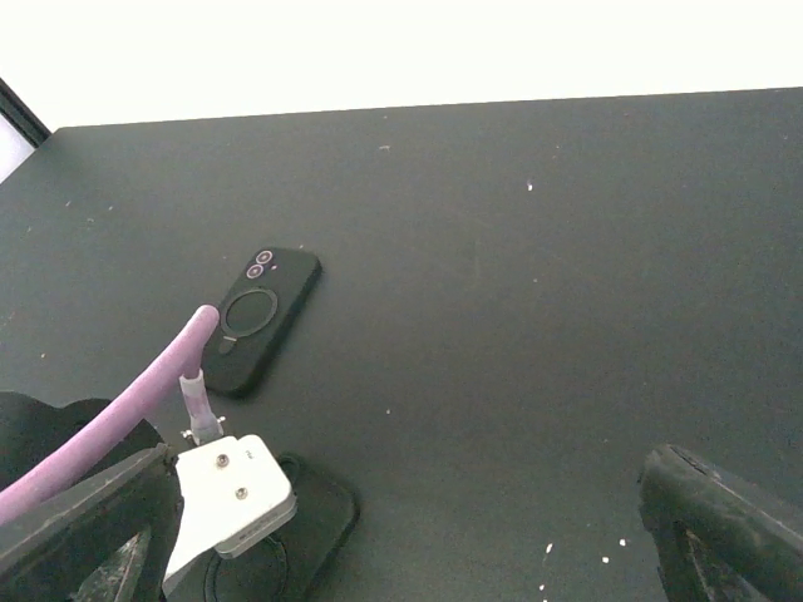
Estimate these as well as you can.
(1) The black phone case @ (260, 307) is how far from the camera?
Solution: It's 43.7 centimetres away.
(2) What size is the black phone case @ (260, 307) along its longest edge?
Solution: Maybe 14.8 centimetres.
